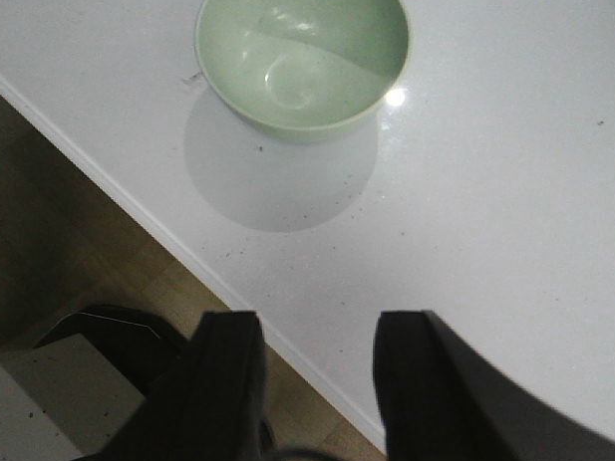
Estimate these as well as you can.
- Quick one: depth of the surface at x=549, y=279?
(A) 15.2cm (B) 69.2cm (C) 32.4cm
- (C)
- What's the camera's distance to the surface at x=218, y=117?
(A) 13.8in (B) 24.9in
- (A)
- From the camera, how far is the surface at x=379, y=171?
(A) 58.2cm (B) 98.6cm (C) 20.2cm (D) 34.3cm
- (D)
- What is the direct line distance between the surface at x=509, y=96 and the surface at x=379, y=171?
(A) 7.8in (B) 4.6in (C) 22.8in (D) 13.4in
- (B)
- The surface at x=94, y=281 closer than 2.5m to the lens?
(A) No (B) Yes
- (B)
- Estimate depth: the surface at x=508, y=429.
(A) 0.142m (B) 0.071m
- (B)
